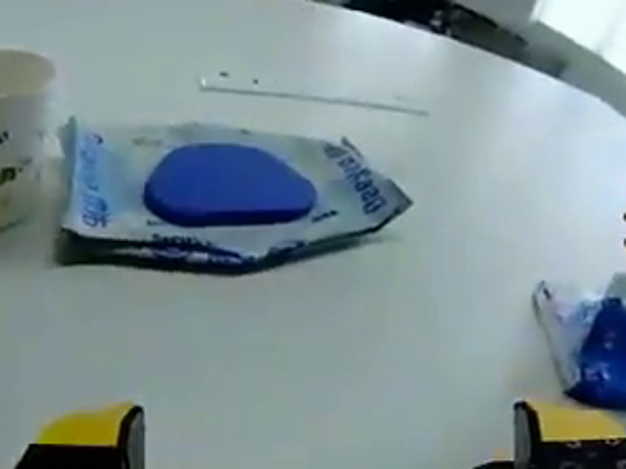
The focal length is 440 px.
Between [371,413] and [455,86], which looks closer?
[371,413]

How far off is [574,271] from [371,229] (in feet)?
0.704

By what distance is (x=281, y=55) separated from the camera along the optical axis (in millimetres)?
547

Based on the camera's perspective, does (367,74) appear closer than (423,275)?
No

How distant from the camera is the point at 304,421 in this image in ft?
0.593

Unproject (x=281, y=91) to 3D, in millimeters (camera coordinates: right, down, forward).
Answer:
(-33, -151, 452)

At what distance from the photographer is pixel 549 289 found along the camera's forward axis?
0.296 m

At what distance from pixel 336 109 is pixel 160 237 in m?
0.288

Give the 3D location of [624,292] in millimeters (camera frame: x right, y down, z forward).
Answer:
(215, 41, 250)

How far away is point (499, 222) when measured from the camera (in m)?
0.374

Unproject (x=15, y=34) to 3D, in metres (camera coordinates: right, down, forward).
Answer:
(-0.357, -0.236, 0.403)

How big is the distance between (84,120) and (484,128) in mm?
503

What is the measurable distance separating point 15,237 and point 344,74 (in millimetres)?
465

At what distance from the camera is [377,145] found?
0.418m

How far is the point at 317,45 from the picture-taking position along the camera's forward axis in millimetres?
643

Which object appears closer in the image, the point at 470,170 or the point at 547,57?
the point at 470,170

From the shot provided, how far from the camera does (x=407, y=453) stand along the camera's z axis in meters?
0.181

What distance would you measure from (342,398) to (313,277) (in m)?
0.078

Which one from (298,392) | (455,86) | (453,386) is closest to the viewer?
(298,392)

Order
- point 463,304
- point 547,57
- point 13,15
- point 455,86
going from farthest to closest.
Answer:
1. point 547,57
2. point 455,86
3. point 13,15
4. point 463,304

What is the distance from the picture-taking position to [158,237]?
0.721ft

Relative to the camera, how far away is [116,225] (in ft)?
0.715

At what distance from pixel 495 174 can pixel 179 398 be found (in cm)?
40.7
